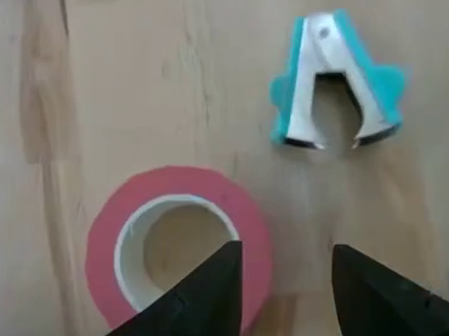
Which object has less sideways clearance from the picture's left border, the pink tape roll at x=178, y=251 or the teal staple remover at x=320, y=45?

the pink tape roll

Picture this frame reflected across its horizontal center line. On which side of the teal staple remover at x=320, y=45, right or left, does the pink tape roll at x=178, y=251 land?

left

